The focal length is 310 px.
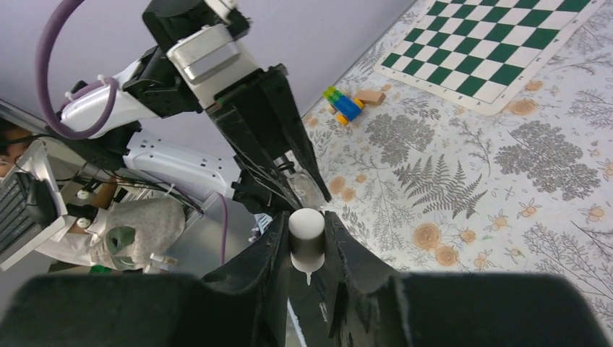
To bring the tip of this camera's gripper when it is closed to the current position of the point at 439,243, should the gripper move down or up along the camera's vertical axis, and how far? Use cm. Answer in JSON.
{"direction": "down", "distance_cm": 7.6}

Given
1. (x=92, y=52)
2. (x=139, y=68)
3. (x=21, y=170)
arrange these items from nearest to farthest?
(x=139, y=68) → (x=92, y=52) → (x=21, y=170)

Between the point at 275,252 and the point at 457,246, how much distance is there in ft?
1.307

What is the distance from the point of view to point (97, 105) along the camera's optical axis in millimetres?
407

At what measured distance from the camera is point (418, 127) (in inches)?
22.09

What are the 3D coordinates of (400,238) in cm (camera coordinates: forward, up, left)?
(48.1, -9.4, -14.1)

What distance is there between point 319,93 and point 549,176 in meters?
0.619

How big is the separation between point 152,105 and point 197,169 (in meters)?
0.197

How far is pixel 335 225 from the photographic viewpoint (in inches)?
4.50

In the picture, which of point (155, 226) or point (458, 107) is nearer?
point (458, 107)

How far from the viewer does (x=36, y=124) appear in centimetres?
67.1

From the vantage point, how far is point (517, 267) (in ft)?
1.204

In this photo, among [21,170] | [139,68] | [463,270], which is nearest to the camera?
[139,68]

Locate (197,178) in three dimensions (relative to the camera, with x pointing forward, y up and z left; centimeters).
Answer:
(55.9, -0.2, 20.0)

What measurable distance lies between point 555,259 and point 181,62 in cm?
42.4

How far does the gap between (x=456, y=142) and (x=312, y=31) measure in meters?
0.486

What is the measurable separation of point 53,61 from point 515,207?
87.4 centimetres

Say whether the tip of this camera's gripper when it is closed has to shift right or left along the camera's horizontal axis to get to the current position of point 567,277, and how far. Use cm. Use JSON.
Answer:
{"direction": "right", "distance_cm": 28.0}

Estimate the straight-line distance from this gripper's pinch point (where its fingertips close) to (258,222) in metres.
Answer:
0.587

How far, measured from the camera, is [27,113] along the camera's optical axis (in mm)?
661

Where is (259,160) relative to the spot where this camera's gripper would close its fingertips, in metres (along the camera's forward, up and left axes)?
(0.130, 0.033, 0.043)

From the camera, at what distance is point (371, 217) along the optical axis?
53.2 cm

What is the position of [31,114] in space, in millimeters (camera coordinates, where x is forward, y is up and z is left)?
(669, 135, 602)

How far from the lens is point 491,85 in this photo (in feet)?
1.662

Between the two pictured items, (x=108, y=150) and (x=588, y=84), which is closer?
(x=588, y=84)

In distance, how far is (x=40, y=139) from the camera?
674 millimetres

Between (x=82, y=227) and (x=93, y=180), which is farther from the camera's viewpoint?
(x=82, y=227)
